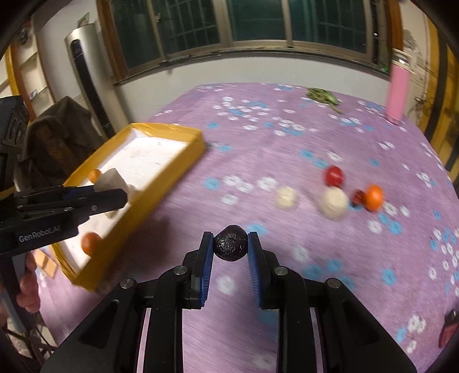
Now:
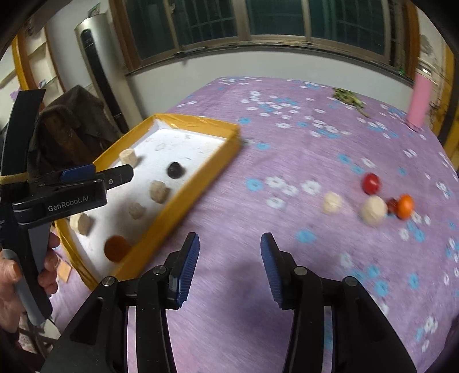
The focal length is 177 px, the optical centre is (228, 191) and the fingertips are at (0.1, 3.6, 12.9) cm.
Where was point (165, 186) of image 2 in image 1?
[135, 189]
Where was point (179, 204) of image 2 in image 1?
[145, 204]
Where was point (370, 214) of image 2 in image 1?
[328, 207]
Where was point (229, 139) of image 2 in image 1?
[192, 143]
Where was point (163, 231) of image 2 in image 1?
[130, 228]
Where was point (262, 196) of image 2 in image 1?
[218, 194]
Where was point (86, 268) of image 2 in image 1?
[68, 263]
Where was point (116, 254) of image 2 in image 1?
[91, 248]
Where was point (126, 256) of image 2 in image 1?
[100, 251]
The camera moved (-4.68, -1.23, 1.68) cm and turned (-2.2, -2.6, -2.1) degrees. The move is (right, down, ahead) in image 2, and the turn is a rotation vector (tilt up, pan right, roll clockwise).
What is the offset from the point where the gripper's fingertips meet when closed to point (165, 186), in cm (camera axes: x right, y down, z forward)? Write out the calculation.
Same point in image 1: (135, 189)
Lens distortion: too large to triangulate
Depth ≈ 24.3 cm
Right of the camera ≈ -9.1 cm
Down from the camera ≈ -0.7 cm
Offset = (right, down, depth) − fingertips = (-9.1, -0.7, 24.3) − (0.1, 3.6, 12.9) = (-9.2, -4.3, 11.4) cm
If I closed now, would that point be between the fingertips? no
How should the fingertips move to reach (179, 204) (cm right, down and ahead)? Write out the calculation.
Same point in image 1: (145, 204)
Lens distortion: too large to triangulate
Depth ≈ 20.1 cm
Right of the camera = (x − centre x) × depth ÷ focal length = (179 − 228) × 20.1 ÷ 177 = -5.6 cm
Down from the camera = (y − centre y) × depth ÷ focal length = (204 − 191) × 20.1 ÷ 177 = 1.5 cm
Offset = (right, down, depth) − fingertips = (-5.6, 1.5, 20.1) − (0.1, 3.6, 12.9) = (-5.7, -2.1, 7.2) cm
If I closed now, would that point be between the fingertips? no
